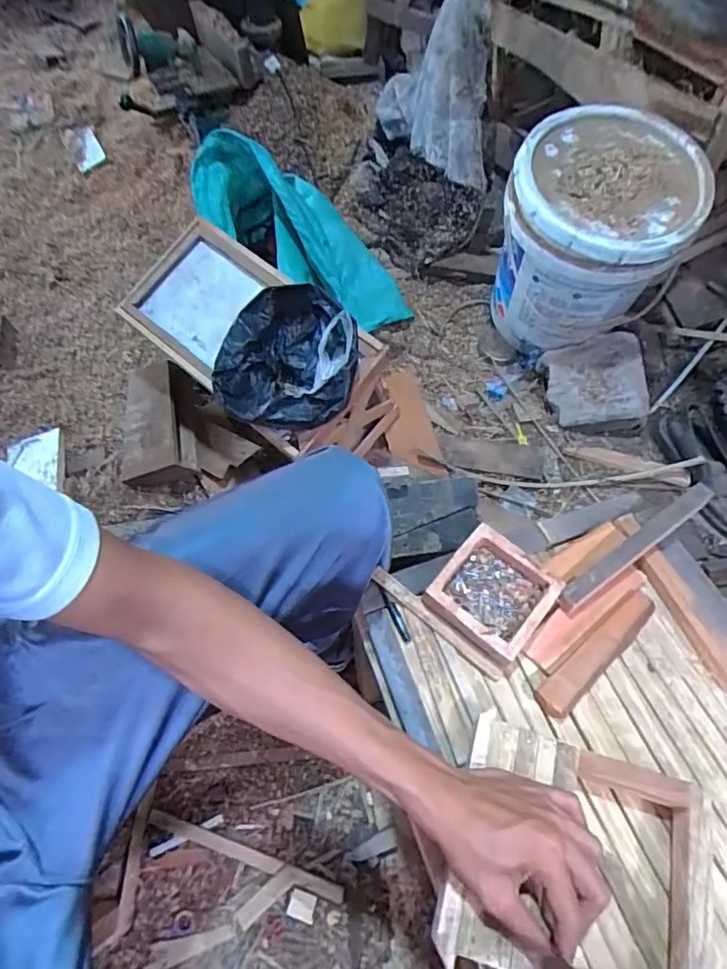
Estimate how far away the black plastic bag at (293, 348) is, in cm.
72.7
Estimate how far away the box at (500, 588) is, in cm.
51.3
